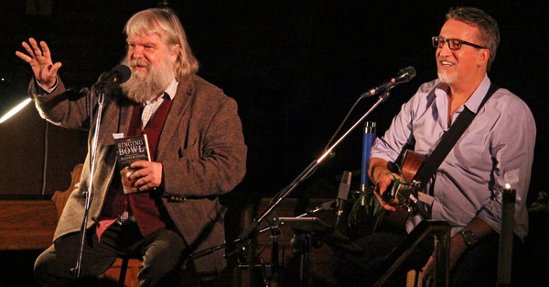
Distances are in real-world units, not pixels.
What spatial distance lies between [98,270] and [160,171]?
2.48 feet

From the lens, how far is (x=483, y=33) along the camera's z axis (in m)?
8.15

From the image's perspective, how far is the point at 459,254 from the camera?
24.2 feet

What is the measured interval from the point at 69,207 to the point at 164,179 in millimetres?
796

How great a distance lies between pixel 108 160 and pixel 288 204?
294cm

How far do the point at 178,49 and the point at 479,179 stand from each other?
2.06 meters

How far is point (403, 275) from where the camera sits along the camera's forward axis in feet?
28.0

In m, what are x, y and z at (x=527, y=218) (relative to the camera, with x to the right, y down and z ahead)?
(1.38, 0.41, 7.53)

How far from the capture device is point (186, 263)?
25.3ft

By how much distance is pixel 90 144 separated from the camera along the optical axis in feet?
24.2

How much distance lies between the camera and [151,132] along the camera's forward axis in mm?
8000

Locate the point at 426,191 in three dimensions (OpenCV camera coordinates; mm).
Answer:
(904, 282, 8172)

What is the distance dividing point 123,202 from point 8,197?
255 centimetres

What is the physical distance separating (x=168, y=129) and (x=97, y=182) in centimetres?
51

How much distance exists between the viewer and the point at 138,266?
10.3m

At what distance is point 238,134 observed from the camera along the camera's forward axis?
820 centimetres

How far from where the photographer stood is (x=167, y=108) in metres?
8.20

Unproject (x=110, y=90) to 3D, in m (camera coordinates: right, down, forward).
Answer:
(-0.95, -0.31, 7.93)
